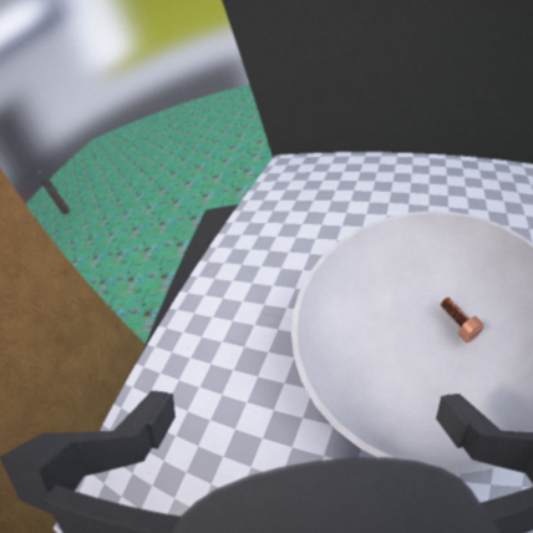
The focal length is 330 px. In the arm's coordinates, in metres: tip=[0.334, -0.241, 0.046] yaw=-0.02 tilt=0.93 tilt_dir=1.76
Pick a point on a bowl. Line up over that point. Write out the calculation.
Bowl: at (416, 351)
Going straight down, the gripper lands at: (333, 454)
Error right in the image ~ 0.052 m
Error up in the image ~ 0.052 m
Image right, in the arm's axes = (cos(yaw), sin(yaw)) = (cos(-0.02), sin(-0.02)) = (1.000, -0.020)
Image up, in the arm's axes = (-sin(yaw), cos(yaw)) = (0.020, 1.000)
Move = error right * image right + error up * image up = 0.052 * (1.000, -0.020) + 0.052 * (0.020, 1.000) = (0.053, 0.051) m
Target = tip + move = (0.334, -0.241) + (0.053, 0.051) = (0.387, -0.190) m
Distance to move = sqrt(0.053**2 + 0.051**2) = 0.074 m
Lined up to begin with (within 0.02 m)? 0.074 >= 0.02, so no
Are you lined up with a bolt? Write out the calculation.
Bolt: at (467, 325)
Going straight down, the gripper lands at: (333, 454)
Error right in the image ~ 0.081 m
Error up in the image ~ 0.055 m
Image right, in the arm's axes = (cos(yaw), sin(yaw)) = (cos(-0.02), sin(-0.02)) = (1.000, -0.020)
Image up, in the arm's axes = (-sin(yaw), cos(yaw)) = (0.020, 1.000)
Move = error right * image right + error up * image up = 0.081 * (1.000, -0.020) + 0.055 * (0.020, 1.000) = (0.082, 0.053) m
Target = tip + move = (0.334, -0.241) + (0.082, 0.053) = (0.416, -0.188) m
Distance to move = sqrt(0.082**2 + 0.053**2) = 0.098 m
Lined up (within 0.02 m)? 0.098 >= 0.02, so no
